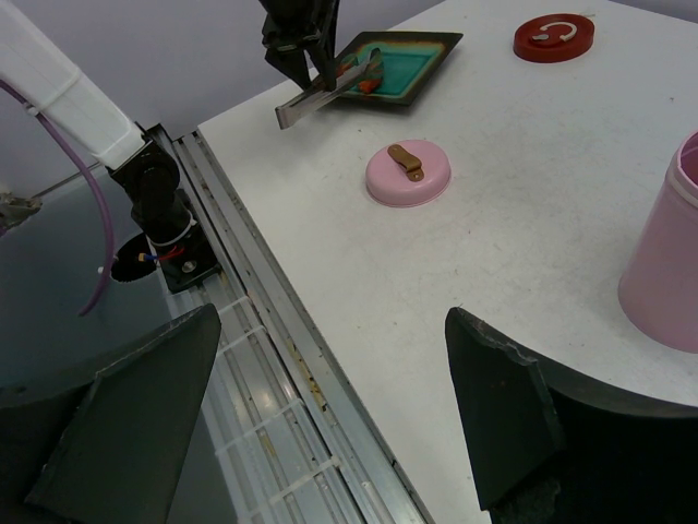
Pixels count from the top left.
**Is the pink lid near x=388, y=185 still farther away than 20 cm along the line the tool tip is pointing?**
Yes

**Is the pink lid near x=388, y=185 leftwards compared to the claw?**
No

